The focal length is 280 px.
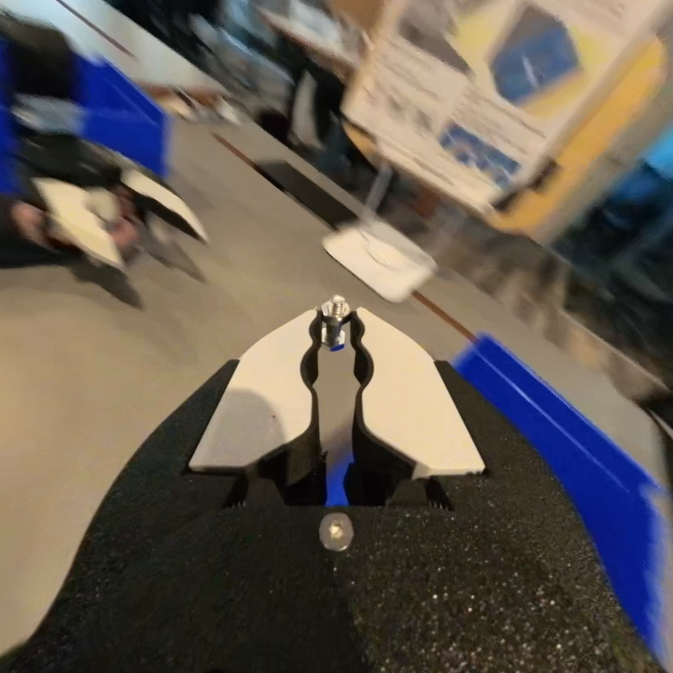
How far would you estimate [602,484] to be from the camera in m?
0.295

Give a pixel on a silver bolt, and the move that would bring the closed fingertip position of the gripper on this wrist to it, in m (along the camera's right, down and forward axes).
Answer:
(332,327), offset (-0.002, 0.006, -0.007)

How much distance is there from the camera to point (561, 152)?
1.230 feet

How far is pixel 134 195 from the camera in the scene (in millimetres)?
270

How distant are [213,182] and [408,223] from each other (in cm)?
211.9

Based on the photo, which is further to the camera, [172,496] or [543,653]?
[172,496]

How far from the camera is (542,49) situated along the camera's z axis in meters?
0.343

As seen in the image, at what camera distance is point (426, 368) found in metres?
0.090

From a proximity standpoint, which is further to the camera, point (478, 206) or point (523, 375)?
point (478, 206)

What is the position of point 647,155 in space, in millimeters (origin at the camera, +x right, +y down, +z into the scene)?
(2755, -1608, 2503)

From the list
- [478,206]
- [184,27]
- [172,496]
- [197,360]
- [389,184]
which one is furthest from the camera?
[184,27]

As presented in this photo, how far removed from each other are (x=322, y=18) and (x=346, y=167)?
0.897 meters

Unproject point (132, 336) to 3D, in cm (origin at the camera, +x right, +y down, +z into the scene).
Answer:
(-20.9, 0.0, 28.9)

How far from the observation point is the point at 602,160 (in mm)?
2617

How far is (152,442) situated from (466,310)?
1.840ft

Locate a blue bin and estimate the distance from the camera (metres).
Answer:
[582, 419], 0.289 metres

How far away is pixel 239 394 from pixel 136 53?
106.1 cm

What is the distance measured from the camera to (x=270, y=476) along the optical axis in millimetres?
65

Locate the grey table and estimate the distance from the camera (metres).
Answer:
[73, 364], 0.255 metres

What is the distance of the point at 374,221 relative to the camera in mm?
631
